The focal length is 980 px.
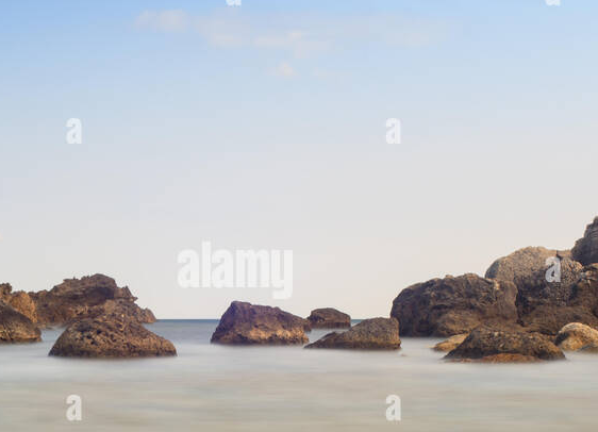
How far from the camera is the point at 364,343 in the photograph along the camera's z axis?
79.3 ft

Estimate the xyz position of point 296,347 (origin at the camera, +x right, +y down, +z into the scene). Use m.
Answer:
(-0.07, 3.52, 26.12)

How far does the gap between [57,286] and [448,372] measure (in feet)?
93.3

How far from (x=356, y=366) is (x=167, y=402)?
7186 millimetres

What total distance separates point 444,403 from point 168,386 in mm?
4136

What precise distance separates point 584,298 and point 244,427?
66.8 feet

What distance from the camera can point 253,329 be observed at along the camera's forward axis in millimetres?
27215

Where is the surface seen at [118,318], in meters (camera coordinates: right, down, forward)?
(-3.71, 2.11, 19.89)

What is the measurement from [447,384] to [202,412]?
179 inches

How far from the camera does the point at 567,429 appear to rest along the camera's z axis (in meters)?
9.16

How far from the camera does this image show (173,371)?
641 inches

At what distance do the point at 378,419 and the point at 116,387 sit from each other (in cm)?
474

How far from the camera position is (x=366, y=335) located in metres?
24.5

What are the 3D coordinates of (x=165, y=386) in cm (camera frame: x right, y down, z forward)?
(-188, 240, 1360)

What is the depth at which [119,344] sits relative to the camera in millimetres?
19225

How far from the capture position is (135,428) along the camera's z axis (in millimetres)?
9222

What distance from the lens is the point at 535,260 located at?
1594 inches

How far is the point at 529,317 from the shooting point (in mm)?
29063
